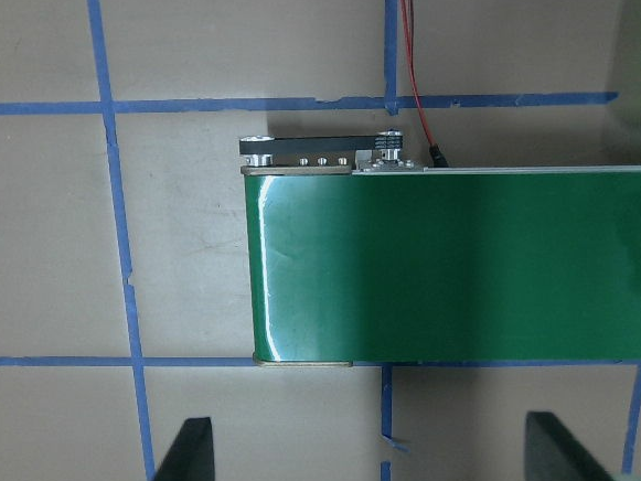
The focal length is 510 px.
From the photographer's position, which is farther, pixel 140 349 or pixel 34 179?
pixel 140 349

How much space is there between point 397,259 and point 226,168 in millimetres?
170

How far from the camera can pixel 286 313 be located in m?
0.399

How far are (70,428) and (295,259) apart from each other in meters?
0.321

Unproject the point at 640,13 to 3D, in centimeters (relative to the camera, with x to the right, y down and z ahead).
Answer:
(25.3, -17.9, 40.0)

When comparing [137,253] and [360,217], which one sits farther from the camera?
[137,253]

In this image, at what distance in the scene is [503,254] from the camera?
38.1cm

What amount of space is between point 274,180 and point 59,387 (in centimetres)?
32.3

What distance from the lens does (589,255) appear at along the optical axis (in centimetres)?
38.0

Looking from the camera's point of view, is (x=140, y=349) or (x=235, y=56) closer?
(x=235, y=56)

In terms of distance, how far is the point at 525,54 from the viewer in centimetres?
41.2

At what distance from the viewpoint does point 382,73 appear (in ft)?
1.377

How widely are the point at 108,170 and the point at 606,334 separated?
433 millimetres

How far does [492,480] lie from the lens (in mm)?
514

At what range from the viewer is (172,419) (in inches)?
20.15

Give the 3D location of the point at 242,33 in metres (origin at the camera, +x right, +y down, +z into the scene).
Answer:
(-0.063, -0.168, 0.416)

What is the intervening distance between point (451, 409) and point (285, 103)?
328 mm

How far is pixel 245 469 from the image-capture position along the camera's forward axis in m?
0.523

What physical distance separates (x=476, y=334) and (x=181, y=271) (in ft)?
0.864

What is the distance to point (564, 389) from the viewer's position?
0.485 meters

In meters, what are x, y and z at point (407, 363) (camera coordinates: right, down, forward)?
(0.083, 0.117, 0.485)

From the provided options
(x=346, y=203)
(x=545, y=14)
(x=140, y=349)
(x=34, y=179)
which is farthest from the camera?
(x=140, y=349)

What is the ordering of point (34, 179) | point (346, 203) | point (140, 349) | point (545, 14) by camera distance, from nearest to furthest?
point (346, 203)
point (545, 14)
point (34, 179)
point (140, 349)
